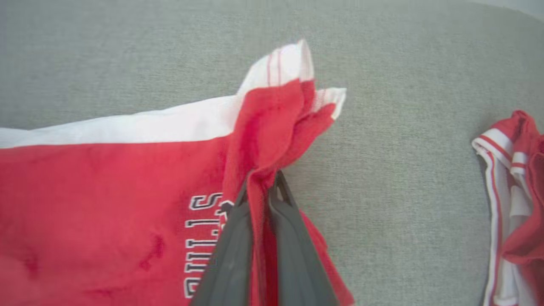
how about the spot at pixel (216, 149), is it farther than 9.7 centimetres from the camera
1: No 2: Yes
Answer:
2
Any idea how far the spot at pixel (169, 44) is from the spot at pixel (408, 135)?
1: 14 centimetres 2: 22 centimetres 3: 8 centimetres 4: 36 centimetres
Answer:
2
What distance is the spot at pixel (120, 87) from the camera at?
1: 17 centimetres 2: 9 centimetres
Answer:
1
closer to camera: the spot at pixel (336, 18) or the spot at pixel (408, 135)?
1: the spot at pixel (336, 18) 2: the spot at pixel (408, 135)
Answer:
2
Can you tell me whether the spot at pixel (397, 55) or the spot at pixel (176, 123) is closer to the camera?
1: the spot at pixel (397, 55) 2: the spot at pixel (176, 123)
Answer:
2
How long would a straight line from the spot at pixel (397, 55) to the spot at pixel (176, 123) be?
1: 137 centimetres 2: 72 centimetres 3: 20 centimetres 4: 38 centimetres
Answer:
3
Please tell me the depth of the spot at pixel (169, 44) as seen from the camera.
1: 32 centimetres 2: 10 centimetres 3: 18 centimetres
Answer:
3
